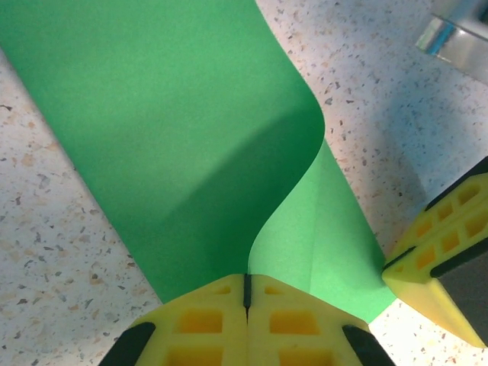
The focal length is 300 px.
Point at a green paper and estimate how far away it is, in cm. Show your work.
Location: (181, 113)
Endpoints: (103, 211), (305, 85)
Size in pixels = √((305 − 103)² + (211 − 85)²) = 238 px
Real size ≈ 10.1 cm
Distance = focal length × real size ÷ size in pixels = 300 × 10.1 ÷ 238 = 12.7 cm
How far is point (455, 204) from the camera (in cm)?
12.2
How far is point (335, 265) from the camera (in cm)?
13.8
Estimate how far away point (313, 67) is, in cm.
13.9
